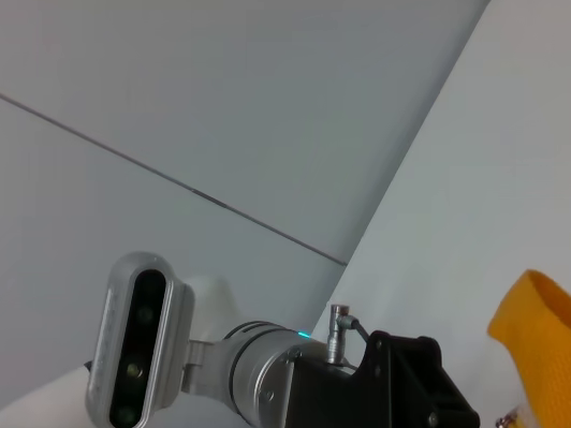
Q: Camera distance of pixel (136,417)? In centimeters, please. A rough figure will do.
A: ~35 centimeters
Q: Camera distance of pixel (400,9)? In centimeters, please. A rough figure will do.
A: ~79 centimeters
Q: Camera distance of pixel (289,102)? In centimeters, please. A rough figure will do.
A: ~78 centimeters
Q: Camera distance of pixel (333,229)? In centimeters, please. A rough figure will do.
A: ~83 centimeters
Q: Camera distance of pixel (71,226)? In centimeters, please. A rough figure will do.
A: ~75 centimeters
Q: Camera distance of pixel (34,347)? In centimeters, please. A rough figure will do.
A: ~77 centimeters
